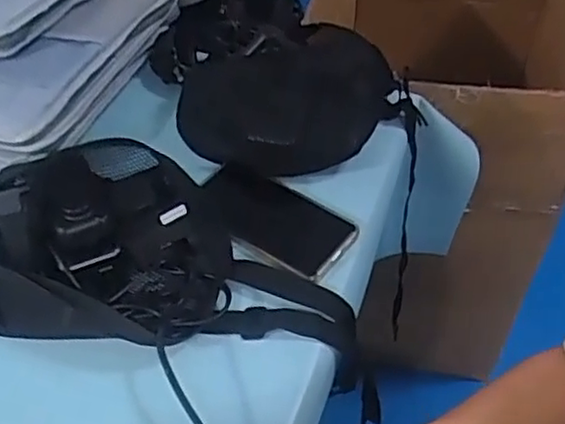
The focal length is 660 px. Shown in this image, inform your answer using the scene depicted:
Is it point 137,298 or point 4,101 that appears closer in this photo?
point 137,298

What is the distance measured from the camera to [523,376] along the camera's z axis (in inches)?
17.77

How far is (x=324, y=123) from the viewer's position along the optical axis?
676mm

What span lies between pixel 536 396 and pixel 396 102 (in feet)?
1.231

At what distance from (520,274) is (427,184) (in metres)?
0.310

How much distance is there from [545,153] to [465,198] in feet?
0.404

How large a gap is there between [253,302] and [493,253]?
573 millimetres

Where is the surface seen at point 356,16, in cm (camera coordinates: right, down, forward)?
(15.3, -40.0, 135.6)

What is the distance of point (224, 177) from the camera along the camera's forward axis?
685mm

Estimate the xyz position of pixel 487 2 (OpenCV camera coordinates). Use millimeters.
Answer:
(424, -433, 1358)

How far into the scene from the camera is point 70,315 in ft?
1.742

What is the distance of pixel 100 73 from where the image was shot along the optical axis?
2.390ft

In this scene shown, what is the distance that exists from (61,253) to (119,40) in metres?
0.289

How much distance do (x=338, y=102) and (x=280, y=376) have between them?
0.958 ft

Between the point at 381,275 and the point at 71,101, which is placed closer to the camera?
the point at 71,101

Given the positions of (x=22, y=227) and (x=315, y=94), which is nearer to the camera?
(x=22, y=227)

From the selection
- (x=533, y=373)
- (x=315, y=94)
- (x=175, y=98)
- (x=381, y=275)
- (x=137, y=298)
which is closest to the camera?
(x=533, y=373)

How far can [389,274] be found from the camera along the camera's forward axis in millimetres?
1073

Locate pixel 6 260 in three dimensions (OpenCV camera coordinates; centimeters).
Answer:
(-22.4, 3.9, 55.0)

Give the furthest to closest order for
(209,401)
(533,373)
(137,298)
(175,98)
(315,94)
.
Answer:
(175,98) → (315,94) → (137,298) → (209,401) → (533,373)

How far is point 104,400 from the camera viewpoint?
0.521 meters

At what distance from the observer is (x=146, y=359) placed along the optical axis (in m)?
0.544

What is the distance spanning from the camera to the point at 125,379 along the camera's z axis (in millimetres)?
536
